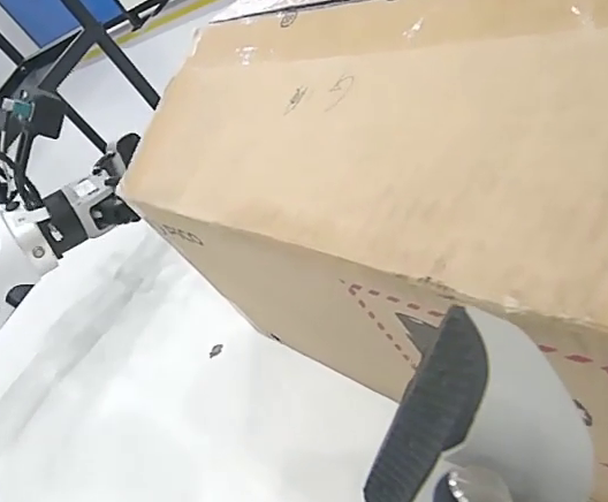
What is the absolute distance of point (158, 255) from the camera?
0.599m

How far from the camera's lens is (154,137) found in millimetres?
338

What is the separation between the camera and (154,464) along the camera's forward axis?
401 mm

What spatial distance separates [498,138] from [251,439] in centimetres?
26.9

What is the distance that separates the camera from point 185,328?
0.488 meters

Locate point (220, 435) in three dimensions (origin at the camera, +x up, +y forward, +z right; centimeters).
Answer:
(-13.6, 39.0, -6.1)

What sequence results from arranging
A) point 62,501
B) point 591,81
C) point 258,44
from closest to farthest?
point 591,81 → point 258,44 → point 62,501

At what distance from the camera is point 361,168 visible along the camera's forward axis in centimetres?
21.5

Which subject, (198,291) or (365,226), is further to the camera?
(198,291)

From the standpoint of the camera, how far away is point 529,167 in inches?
6.82

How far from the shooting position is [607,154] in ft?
0.528

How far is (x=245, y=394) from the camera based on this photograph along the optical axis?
0.405 m

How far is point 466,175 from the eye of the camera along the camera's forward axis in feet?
0.608

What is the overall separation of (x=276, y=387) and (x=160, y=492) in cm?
11.3

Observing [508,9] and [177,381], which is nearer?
[508,9]

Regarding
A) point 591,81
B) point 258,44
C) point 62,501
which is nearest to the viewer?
point 591,81

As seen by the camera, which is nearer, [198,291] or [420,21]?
[420,21]

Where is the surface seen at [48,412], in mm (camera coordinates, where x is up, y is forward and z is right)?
(-165, 503, -250)

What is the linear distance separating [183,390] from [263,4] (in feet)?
0.945

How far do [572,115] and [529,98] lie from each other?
0.016 m

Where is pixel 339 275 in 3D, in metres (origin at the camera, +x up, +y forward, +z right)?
(-0.012, 0.215, 0.011)

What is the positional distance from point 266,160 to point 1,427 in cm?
46.0

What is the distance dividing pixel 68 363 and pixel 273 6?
0.409 metres
